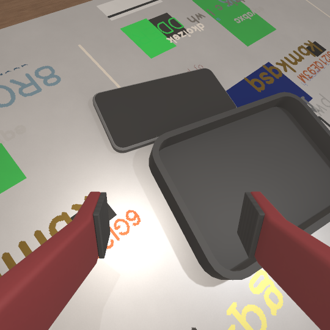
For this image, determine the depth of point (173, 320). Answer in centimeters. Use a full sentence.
In this image, the depth of point (173, 320) is roughly 17 cm.
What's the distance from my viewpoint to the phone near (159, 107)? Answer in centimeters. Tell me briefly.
The camera depth at the phone near (159, 107) is 24 cm.
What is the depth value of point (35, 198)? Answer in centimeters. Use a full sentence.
In this image, the depth of point (35, 198) is roughly 18 cm.
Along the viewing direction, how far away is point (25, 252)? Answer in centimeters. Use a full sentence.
From the viewpoint of this photo, point (25, 252) is 17 cm away.
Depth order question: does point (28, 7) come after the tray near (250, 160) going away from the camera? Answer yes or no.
Yes
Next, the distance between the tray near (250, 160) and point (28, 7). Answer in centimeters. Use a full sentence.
A string stretched from the tray near (250, 160) to point (28, 7) would measure 147 cm.
